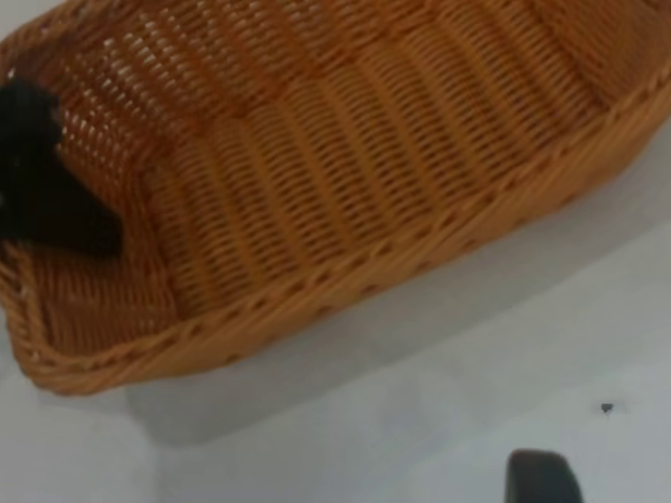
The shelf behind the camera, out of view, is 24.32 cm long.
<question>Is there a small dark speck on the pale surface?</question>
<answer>Yes, there is a small dark speck on the pale surface toward the lower right.</answer>
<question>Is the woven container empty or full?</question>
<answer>The part of it that can be seen looks empty.</answer>
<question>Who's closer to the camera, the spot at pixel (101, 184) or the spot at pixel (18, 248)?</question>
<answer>I'd say the spot at pixel (18, 248).</answer>
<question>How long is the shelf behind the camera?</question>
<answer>24.32 cm</answer>
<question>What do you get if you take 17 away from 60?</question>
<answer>It's 43.</answer>
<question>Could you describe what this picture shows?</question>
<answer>An orange-brown woven basket sits on a pale, whitish surface, with dark gripper parts at the left and bottom edges of the view.</answer>
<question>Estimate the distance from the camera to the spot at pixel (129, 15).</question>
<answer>Its depth is about 40.8 cm.</answer>
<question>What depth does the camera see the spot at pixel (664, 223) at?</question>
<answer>Roughly 38.0 cm from the viewpoint.</answer>
